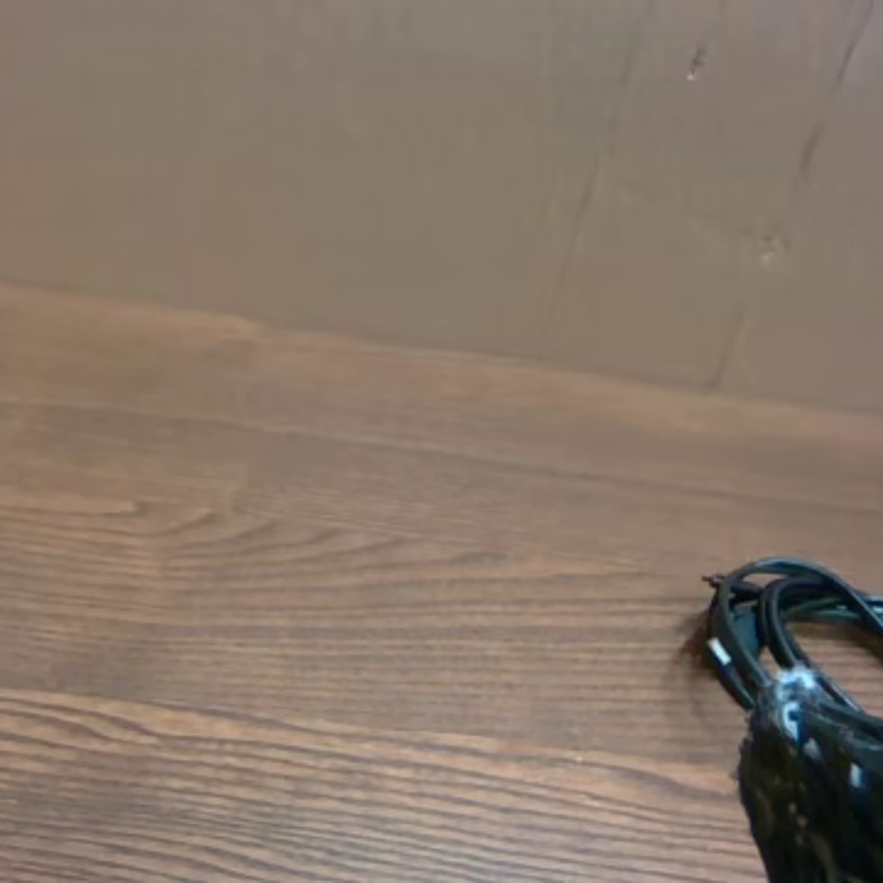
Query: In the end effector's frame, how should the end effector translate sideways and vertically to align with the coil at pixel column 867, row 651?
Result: Shift 24.3 centimetres to the right and 18.7 centimetres down.
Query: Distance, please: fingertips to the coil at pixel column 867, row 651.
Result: That's about 38.3 centimetres.
